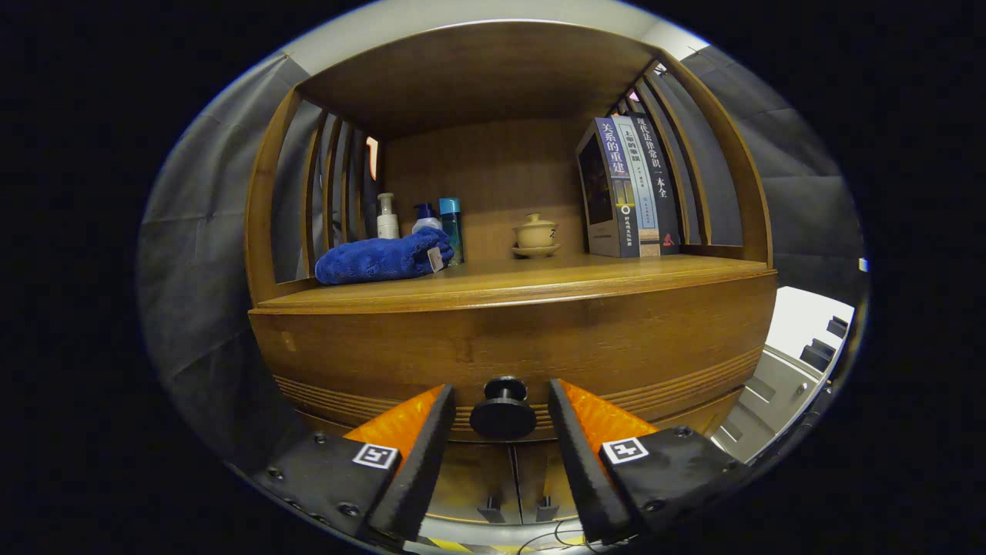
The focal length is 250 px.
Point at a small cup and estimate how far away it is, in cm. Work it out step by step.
Position in the image: (535, 233)
Opposite edges: (513, 230), (555, 230)
Apparent size = 555 − 513 = 42 px
Physical size ≈ 7.5 cm
Depth = focal length × physical size / apparent size = 250 × 7.5 / 42 = 44.6 cm
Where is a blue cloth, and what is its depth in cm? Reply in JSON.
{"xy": [374, 259], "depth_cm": 29.1}
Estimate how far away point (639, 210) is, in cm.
30.3
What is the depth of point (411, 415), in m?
0.10
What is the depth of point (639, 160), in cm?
28.7
